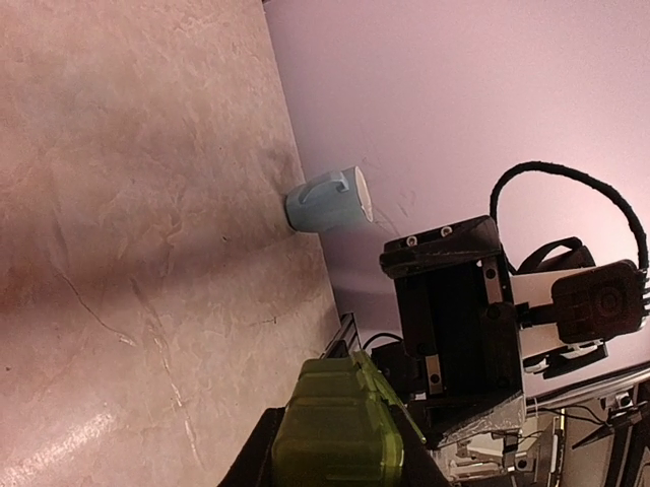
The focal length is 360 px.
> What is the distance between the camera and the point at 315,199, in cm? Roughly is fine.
I'd estimate 48 cm.
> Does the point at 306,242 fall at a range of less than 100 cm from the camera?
yes
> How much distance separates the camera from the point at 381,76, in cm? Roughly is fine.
That's 65 cm.
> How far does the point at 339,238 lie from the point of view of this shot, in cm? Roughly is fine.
About 72 cm.
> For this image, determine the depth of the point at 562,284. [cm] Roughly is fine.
It's 15 cm away.
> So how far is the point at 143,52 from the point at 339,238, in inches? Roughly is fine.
About 20 in.
